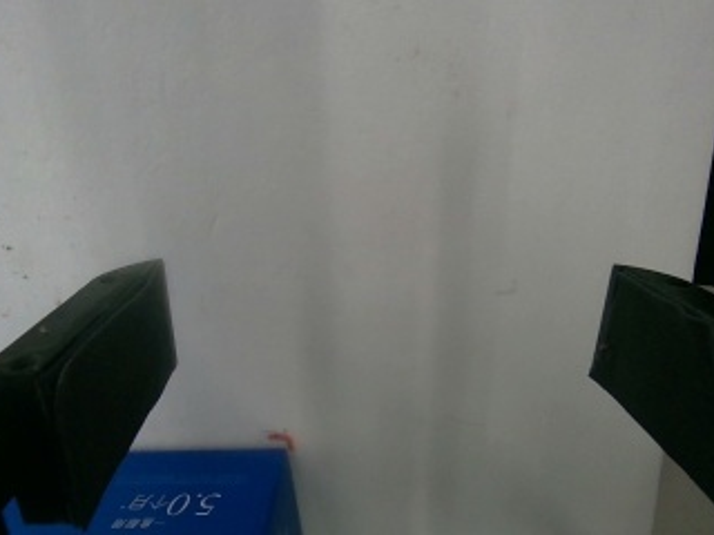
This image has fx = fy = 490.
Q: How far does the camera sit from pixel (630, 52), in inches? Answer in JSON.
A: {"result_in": 5.7}
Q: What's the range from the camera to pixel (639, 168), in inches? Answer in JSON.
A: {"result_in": 6.1}
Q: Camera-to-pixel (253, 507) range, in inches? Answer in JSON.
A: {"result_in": 6.3}
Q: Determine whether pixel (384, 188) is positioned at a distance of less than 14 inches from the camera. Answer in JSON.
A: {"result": true}
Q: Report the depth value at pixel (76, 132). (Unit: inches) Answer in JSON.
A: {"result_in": 6.0}
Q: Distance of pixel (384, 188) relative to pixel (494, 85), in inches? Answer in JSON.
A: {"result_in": 1.8}
